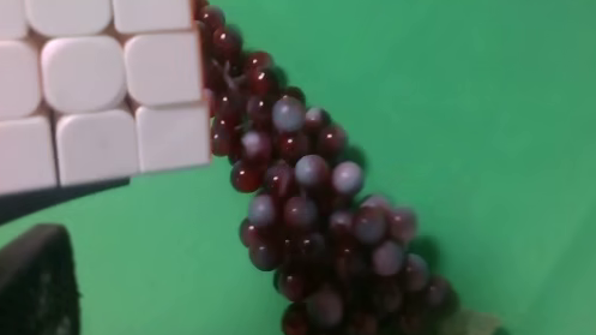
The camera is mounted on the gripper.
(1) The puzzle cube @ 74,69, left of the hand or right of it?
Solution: Left
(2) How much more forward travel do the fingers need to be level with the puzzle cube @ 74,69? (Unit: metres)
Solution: Around 0.062 metres
